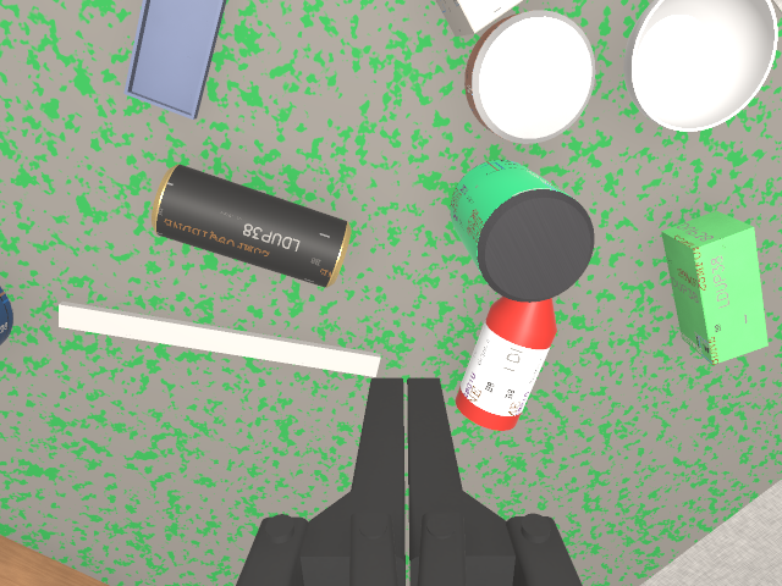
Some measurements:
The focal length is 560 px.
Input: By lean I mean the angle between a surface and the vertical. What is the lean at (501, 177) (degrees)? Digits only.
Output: 0
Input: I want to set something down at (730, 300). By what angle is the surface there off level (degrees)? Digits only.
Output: 0
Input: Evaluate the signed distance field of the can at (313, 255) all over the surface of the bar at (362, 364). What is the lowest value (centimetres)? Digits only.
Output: 6.8
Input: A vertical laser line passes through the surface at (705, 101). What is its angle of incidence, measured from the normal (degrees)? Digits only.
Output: 55
